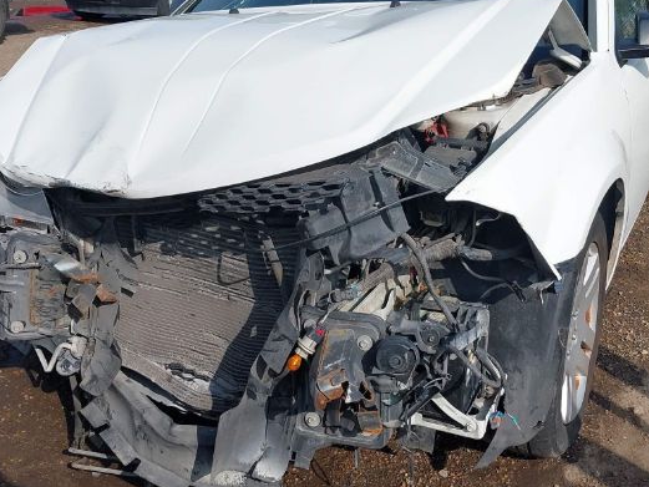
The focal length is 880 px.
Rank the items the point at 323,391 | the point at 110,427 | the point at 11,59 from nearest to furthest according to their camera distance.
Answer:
the point at 323,391 → the point at 110,427 → the point at 11,59

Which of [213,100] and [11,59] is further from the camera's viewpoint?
[11,59]

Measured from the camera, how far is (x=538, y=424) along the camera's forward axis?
2634mm

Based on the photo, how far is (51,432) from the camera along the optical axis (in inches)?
132

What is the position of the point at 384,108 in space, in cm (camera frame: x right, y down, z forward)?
(17, -38, 250)

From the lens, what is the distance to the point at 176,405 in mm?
2869

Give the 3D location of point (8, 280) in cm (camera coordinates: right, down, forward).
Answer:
(-93, 11, 268)

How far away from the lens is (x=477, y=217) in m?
2.39

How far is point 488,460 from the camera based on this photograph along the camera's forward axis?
2555mm

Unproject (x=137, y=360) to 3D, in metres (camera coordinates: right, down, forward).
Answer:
(-0.60, 0.38, 2.92)

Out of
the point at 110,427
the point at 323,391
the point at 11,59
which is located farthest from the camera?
the point at 11,59

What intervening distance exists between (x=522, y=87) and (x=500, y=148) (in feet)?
2.12

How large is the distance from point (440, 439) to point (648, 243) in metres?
2.38

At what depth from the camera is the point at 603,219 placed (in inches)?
121

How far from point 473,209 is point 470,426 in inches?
23.7

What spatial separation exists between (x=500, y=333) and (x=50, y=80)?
5.48 ft

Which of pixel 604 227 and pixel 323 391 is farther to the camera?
pixel 604 227

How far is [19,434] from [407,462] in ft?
4.68

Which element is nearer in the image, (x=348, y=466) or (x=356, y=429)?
(x=356, y=429)

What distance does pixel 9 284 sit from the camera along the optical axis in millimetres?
2679

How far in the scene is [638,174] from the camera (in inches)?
144

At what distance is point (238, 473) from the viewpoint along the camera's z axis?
263 centimetres

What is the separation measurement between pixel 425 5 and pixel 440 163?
1.09m
